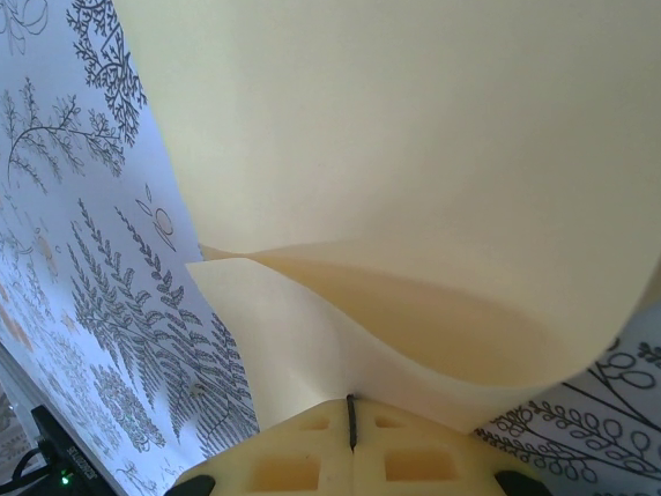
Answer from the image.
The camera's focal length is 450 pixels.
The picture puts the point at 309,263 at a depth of 8.5cm.
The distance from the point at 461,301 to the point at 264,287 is 4.7cm.
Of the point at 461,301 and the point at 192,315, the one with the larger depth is the point at 192,315.
